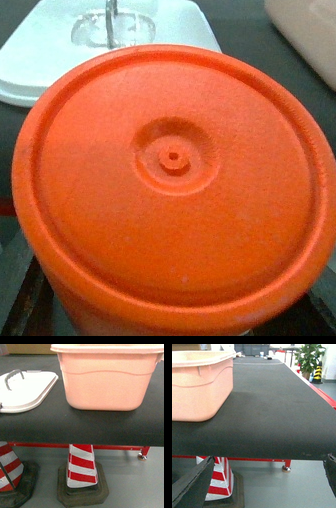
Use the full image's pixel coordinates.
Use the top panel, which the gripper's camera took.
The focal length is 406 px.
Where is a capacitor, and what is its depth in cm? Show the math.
Pixel: (175, 201)
Endpoints: (104, 54), (251, 329)
Size in the image = sqrt((251 - 104)**2 + (329 - 54)**2) = 312 px
True size ~ 4.7 cm
Depth = focal length * true size / size in the image = 406 * 4.7 / 312 = 6.1 cm
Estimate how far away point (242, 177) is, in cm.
6.1
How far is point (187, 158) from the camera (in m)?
0.062
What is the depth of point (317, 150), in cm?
6.2
